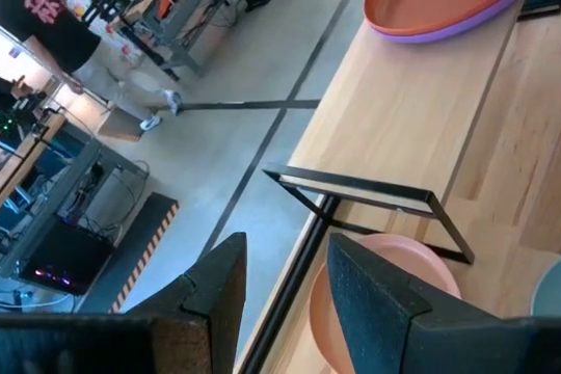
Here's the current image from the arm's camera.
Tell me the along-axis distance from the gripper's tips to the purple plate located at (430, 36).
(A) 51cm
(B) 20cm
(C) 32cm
C
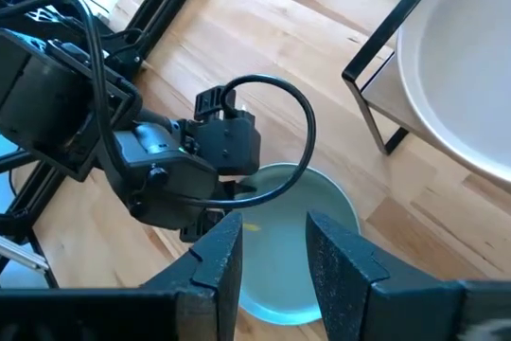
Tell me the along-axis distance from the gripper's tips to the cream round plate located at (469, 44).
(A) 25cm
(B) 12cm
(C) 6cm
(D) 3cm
B
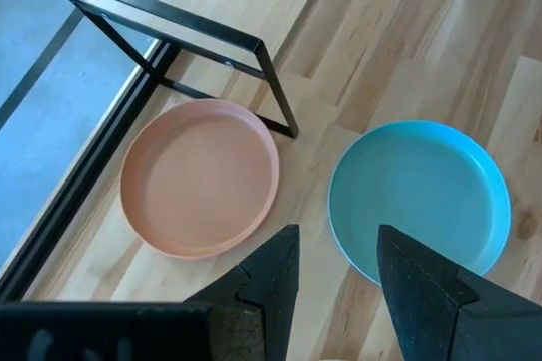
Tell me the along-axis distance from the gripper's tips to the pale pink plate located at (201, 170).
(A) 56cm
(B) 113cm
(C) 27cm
C
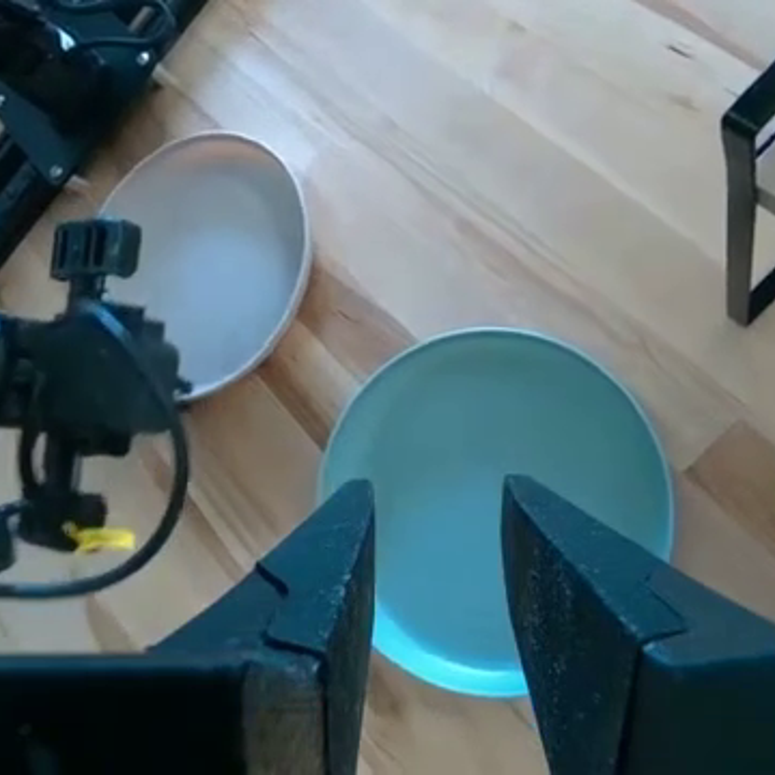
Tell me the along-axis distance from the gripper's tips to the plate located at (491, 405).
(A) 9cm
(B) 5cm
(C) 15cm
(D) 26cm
D
